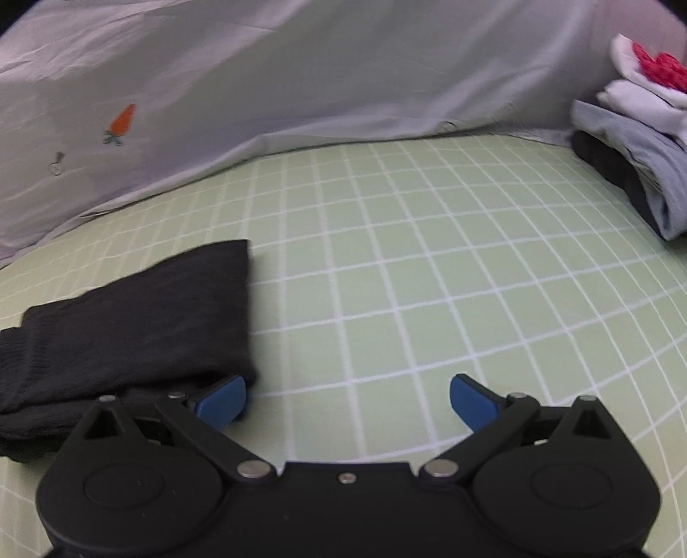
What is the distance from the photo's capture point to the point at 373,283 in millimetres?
230

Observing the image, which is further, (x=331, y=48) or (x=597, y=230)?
(x=331, y=48)

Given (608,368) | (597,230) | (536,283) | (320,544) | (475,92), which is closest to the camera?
(320,544)

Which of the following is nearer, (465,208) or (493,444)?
(493,444)

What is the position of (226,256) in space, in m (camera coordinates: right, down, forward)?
(-0.094, -0.031, 0.232)

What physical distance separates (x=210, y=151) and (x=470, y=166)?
1.089 ft

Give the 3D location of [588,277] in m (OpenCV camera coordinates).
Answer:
(0.199, -0.017, 0.213)

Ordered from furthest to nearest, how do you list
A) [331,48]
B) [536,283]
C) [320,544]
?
[331,48], [536,283], [320,544]

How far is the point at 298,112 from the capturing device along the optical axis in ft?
1.169

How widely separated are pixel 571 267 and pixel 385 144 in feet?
0.898

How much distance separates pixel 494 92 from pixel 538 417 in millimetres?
426

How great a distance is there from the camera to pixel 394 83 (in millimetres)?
338

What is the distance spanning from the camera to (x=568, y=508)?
3.7cm

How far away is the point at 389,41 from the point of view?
291 mm

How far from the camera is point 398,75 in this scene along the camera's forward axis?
329 millimetres

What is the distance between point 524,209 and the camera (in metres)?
0.274

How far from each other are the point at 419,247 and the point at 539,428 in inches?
7.51

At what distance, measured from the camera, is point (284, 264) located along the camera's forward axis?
252 mm

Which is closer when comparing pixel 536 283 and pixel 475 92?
pixel 536 283

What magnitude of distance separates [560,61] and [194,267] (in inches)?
19.79

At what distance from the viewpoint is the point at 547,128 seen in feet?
1.231

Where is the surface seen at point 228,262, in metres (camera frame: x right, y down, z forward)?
(-0.091, -0.026, 0.228)

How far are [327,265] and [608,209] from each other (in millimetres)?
328
